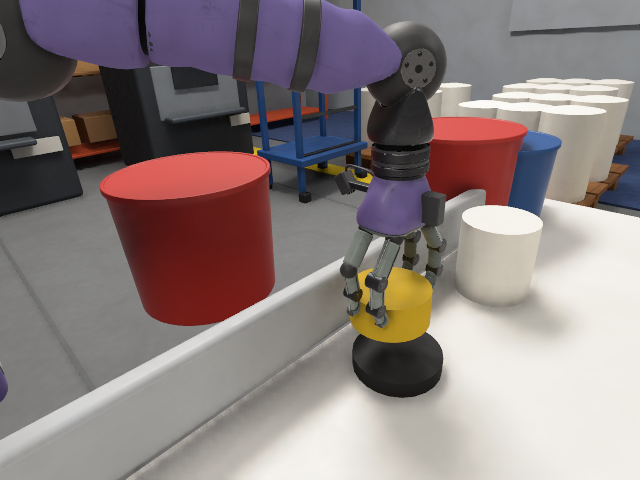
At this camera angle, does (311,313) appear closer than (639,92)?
Yes

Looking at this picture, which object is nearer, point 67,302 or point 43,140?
point 67,302

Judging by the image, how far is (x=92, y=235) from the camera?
9.607 ft

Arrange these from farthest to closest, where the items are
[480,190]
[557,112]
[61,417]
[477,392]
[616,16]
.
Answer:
1. [616,16]
2. [557,112]
3. [480,190]
4. [477,392]
5. [61,417]

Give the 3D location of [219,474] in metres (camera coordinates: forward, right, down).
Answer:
(0.419, -0.104, 0.244)

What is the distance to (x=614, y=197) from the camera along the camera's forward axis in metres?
3.064

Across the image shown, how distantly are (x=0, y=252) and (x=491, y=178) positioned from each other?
3.180m

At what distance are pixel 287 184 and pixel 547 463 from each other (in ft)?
11.474

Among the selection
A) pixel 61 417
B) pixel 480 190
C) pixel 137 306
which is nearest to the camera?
pixel 61 417

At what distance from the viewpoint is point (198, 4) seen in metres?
0.303

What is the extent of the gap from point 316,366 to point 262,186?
11.11 inches

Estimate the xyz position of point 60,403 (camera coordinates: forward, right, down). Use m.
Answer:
(1.525, -0.980, 0.618)

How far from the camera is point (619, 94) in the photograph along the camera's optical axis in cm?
360.0

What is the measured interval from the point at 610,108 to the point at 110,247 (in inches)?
137.62

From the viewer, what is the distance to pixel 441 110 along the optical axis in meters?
4.065

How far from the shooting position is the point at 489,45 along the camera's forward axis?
537.8cm

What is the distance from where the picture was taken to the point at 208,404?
1.463 feet

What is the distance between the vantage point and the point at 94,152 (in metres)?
4.587

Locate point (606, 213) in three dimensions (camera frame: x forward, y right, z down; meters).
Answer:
(0.965, 0.685, -0.063)

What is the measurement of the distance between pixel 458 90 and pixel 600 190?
171.0 cm

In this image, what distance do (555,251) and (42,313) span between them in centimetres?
228.7

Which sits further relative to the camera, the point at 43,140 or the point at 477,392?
the point at 43,140

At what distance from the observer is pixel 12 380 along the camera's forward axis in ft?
5.399
